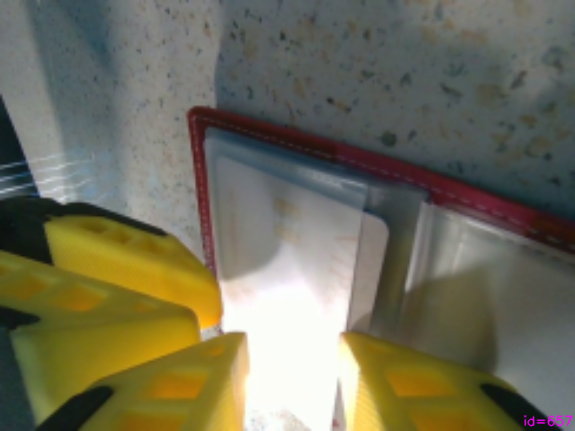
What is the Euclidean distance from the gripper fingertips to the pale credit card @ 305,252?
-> 1.1 in.
